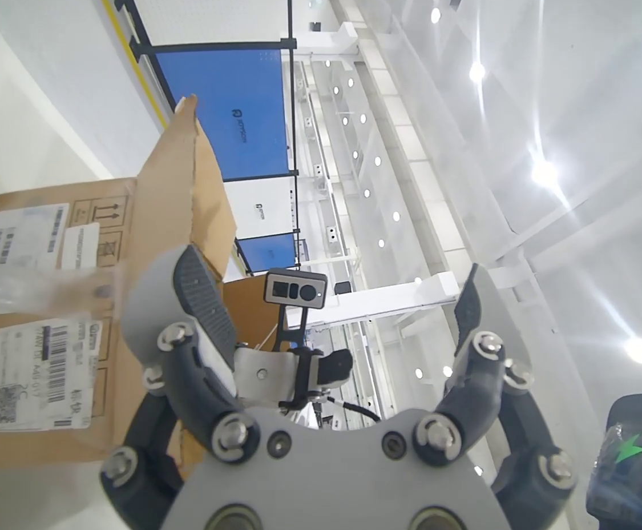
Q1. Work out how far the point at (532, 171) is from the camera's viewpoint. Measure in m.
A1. around 4.46m

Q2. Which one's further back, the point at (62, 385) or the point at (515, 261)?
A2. the point at (515, 261)

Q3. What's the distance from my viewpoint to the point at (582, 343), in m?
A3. around 4.40m

